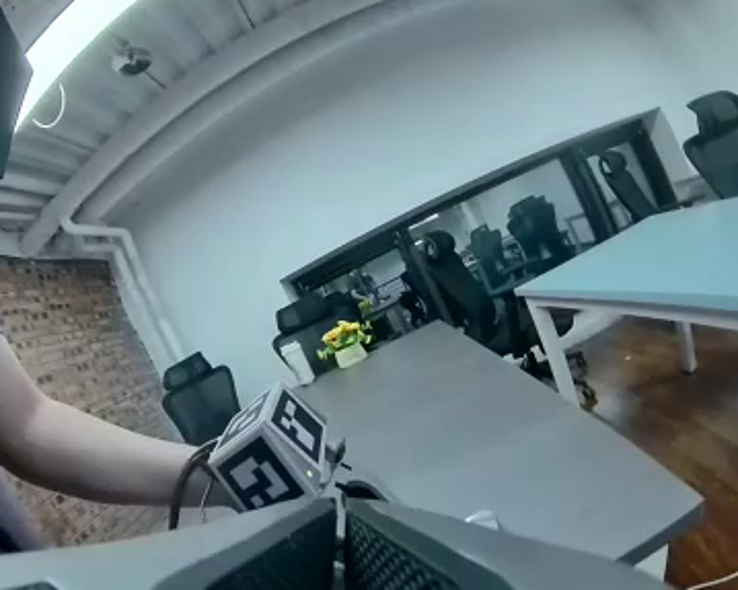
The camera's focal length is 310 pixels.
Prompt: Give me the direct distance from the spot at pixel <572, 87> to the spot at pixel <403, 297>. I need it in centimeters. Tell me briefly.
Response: Roughly 216cm in a straight line.

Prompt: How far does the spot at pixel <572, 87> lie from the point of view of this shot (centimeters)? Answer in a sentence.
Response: It's 203cm away.

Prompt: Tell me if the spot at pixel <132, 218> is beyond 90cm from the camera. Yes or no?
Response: Yes

